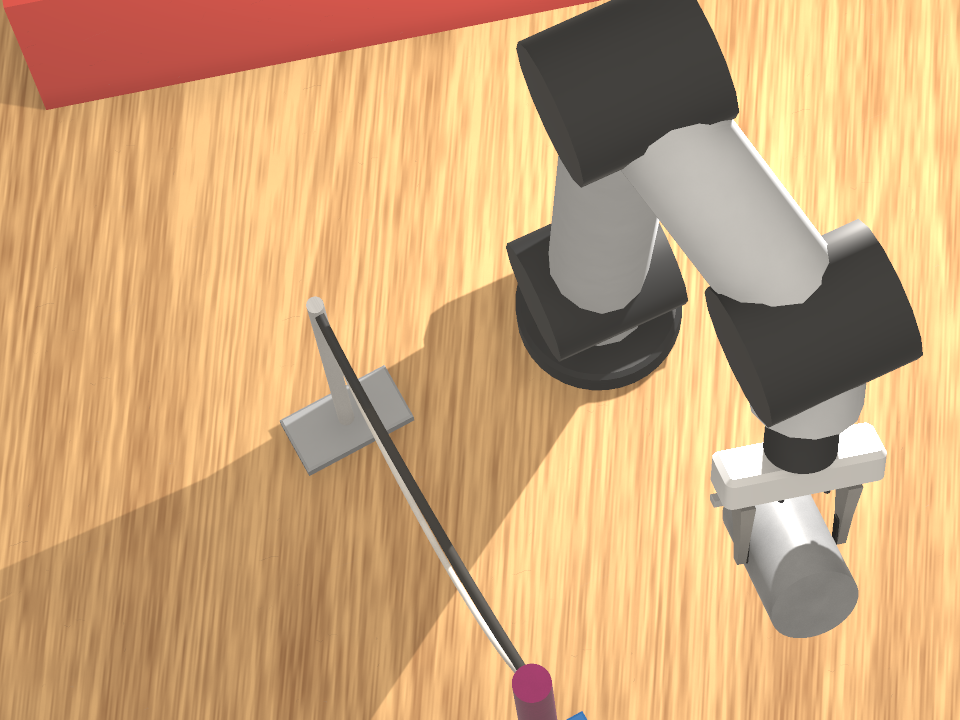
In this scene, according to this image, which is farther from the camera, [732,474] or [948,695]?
[948,695]

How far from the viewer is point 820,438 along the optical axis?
2712 mm

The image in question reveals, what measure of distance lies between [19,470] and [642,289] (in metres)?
0.538

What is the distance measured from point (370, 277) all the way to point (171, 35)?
258mm

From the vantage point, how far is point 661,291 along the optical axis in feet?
10.306

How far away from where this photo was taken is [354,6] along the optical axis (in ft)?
10.724

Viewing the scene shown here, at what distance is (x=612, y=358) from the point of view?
3.220 meters

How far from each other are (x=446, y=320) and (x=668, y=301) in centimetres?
21.5

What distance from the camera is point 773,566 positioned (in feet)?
9.129

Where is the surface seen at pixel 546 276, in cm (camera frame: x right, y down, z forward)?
(5.2, -6.6, 312.4)

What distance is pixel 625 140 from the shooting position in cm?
256.1

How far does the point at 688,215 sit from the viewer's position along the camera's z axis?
2.600 metres

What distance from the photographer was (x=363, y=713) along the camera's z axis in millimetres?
3176

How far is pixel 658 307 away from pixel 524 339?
13.7cm

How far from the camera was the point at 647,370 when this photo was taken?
3.234 metres

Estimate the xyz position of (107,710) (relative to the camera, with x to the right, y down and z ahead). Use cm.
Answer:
(-29.8, 28.1, 318.7)

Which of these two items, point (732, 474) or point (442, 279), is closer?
point (732, 474)

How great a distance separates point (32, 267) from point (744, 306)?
34.36 inches

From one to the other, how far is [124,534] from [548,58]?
32.49 inches

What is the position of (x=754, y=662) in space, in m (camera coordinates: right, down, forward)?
(0.219, 0.241, 3.173)
